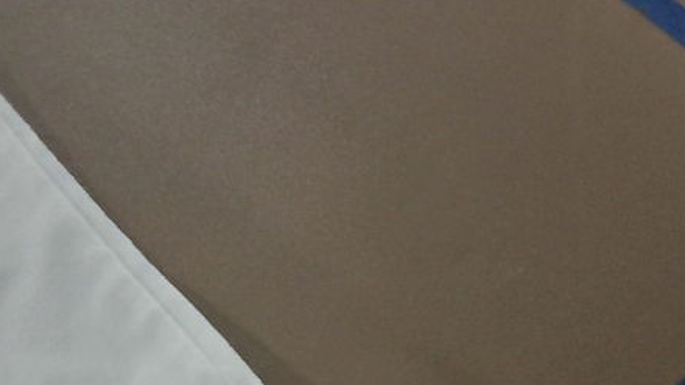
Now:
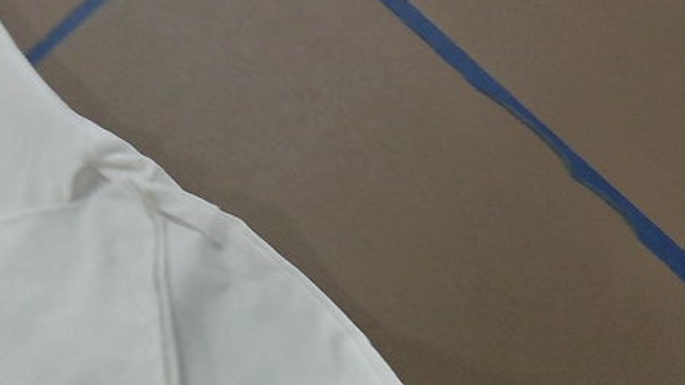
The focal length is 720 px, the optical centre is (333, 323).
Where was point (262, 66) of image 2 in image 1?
out of view
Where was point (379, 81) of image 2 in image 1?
out of view
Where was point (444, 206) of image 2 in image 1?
out of view
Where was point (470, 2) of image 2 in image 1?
out of view
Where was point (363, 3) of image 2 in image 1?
out of view
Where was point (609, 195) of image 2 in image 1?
out of view
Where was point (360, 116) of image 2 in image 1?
out of view
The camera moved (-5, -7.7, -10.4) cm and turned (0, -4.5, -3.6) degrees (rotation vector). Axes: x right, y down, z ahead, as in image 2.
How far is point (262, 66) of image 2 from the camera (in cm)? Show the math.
Same point in image 1: out of view, so can't triangulate
Depth by eye ~ 37.8 cm
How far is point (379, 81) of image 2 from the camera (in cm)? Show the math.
Same point in image 1: out of view, so can't triangulate
Depth by eye ~ 36.4 cm
